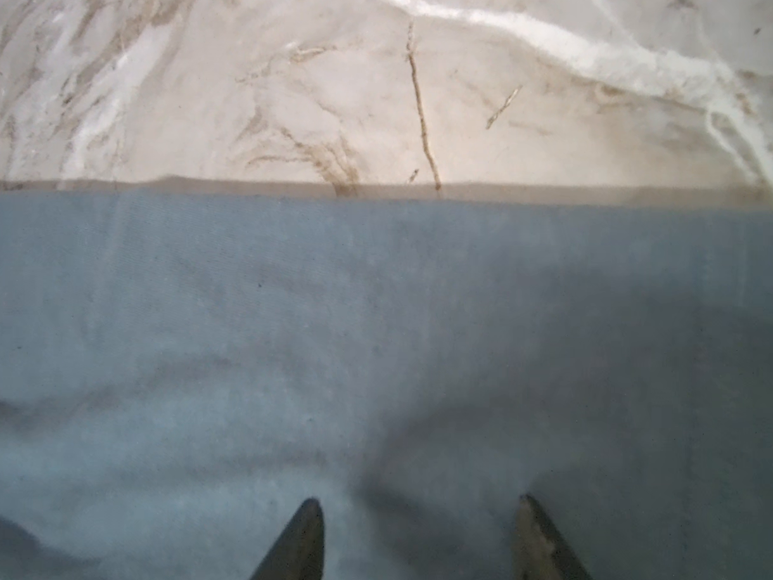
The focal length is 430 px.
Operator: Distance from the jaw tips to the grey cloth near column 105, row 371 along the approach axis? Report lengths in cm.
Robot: 5 centimeters.
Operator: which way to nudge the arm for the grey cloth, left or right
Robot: The grey cloth? left.
